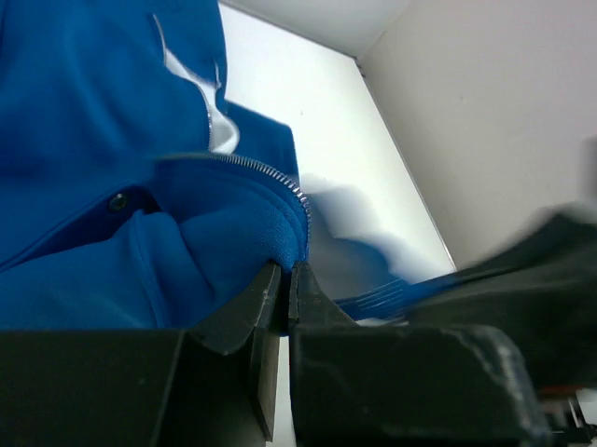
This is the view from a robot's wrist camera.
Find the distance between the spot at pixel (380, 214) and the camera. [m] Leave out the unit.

0.644

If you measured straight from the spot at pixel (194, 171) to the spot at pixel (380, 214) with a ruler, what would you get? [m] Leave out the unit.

0.518

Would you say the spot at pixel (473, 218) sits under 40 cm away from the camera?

No

